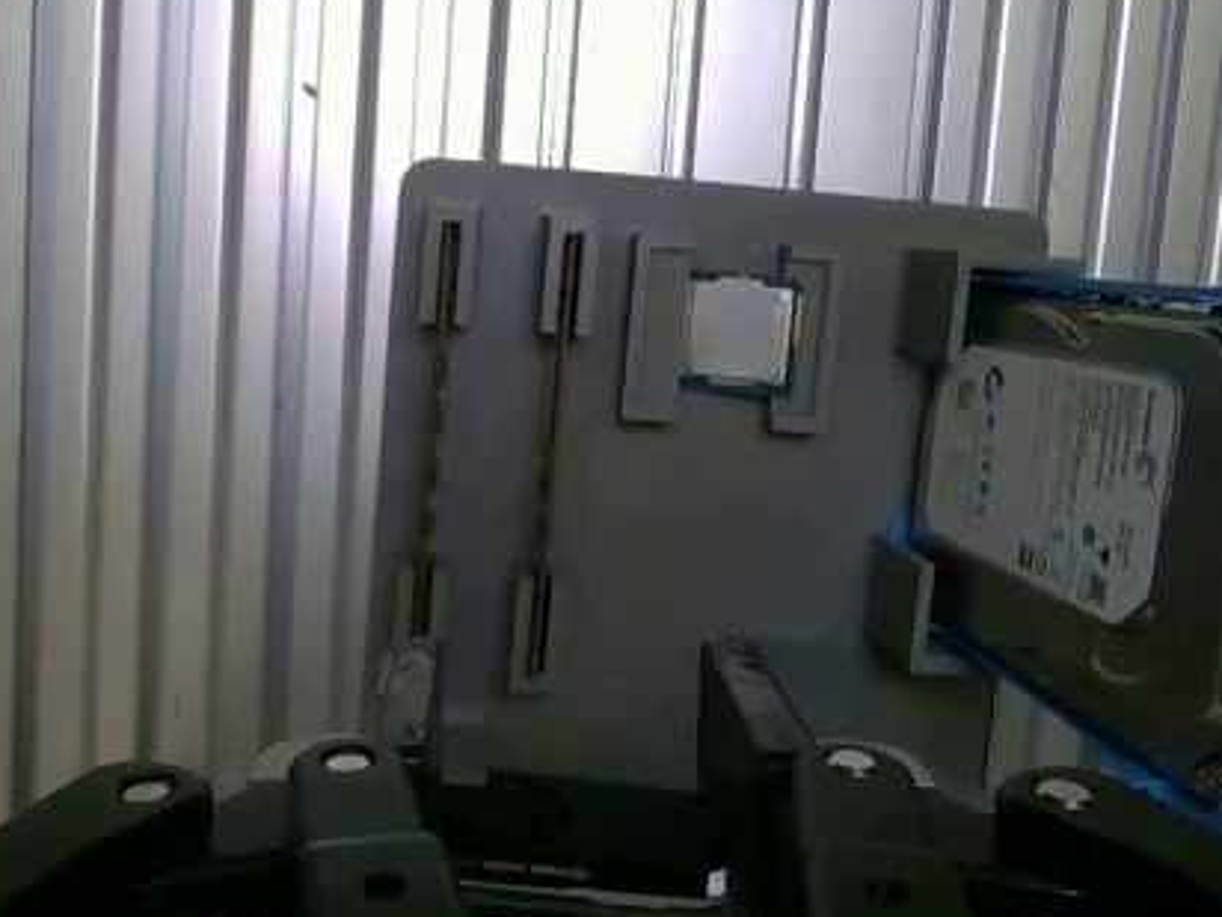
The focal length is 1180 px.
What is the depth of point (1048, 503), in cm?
29.9
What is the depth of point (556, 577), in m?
0.373
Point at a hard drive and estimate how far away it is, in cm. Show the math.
Pixel: (1125, 529)
Opposite edges: (1084, 725), (1190, 292)
Size in pixels = sqrt((1190 - 1084)^2 + (725 - 292)^2) = 446 px
Physical size ≈ 10.5 cm
Distance = focal length * physical size / size in pixels = 1180 * 10.5 / 446 = 27.8 cm
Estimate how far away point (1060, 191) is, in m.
0.378
